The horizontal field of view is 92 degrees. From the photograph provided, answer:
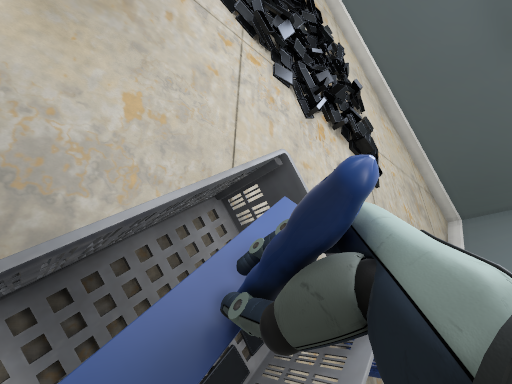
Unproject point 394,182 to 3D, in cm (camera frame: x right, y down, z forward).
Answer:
(91.3, -6.3, 162.7)

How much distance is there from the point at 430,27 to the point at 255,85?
1711mm

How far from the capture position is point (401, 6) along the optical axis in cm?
182.3

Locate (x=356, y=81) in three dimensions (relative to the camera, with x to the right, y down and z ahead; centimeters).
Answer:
(62.3, -68.5, 152.9)

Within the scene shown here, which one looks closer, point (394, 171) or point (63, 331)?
point (63, 331)

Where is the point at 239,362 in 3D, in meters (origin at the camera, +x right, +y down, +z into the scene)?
(-0.034, 0.351, 0.508)

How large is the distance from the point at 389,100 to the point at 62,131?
231.3 centimetres

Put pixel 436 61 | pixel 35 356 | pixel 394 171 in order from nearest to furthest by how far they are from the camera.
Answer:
1. pixel 35 356
2. pixel 394 171
3. pixel 436 61

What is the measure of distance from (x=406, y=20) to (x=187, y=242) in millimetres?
2290

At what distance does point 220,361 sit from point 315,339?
0.505 metres

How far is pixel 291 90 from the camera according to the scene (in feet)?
3.659

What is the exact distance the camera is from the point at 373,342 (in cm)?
6.3

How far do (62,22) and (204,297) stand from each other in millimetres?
686

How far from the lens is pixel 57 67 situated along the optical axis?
0.492m

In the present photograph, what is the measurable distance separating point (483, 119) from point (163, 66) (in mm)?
2262

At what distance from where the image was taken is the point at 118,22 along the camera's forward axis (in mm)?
624

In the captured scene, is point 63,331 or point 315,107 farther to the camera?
point 315,107

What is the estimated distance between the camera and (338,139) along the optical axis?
1.271 metres

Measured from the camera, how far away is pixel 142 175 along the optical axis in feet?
1.739

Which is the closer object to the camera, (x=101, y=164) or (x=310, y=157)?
(x=101, y=164)

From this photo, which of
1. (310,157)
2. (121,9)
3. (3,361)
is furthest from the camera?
(310,157)

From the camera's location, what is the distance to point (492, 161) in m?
1.896

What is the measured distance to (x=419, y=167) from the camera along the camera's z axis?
7.139 ft
